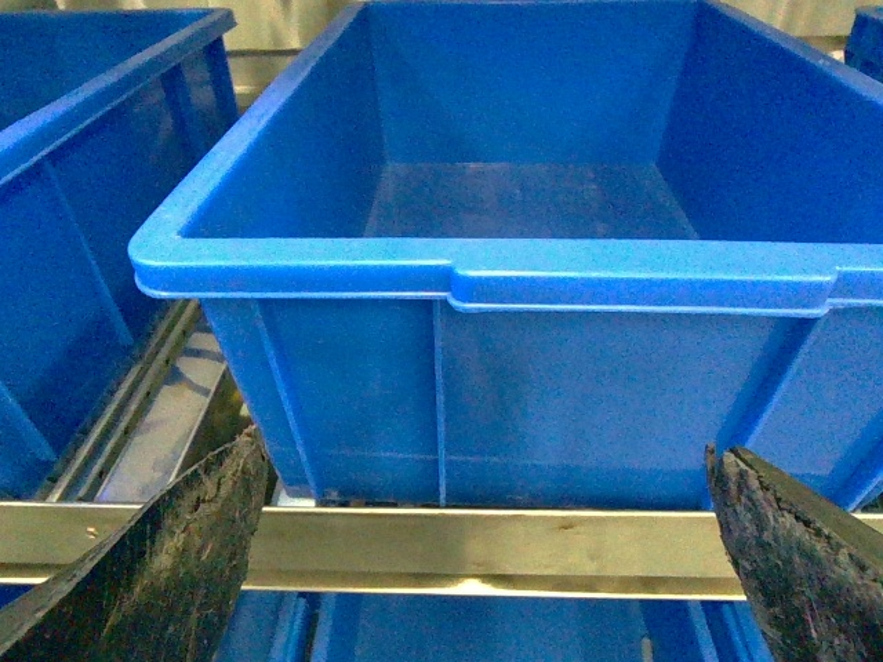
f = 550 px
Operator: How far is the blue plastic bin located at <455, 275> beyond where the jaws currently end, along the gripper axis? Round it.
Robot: About 8 cm along the axis.
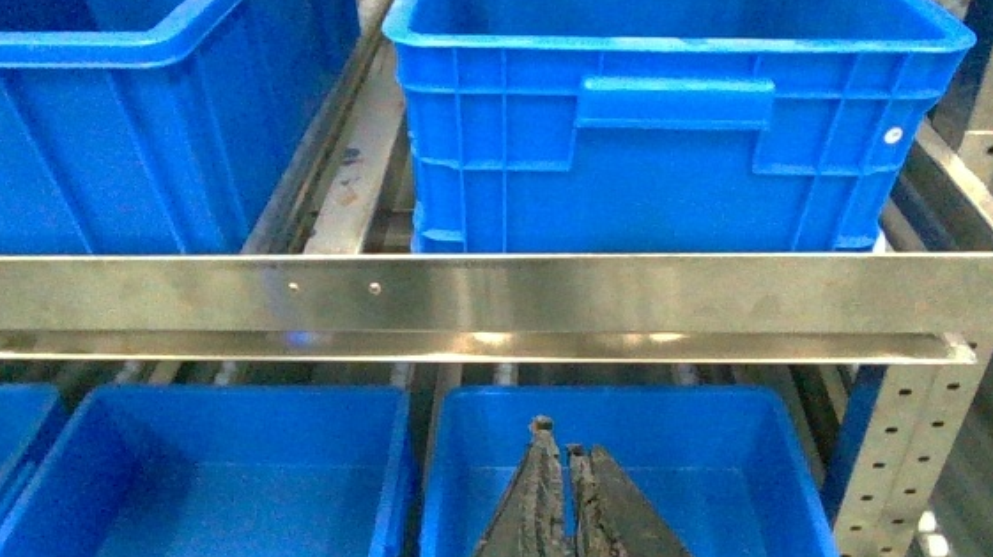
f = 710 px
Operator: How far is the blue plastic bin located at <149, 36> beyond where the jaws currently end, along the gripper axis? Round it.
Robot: About 35 cm along the axis.
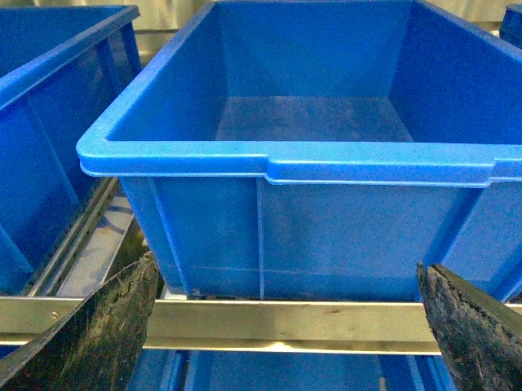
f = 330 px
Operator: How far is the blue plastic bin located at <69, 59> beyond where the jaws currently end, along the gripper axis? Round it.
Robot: About 31 cm along the axis.
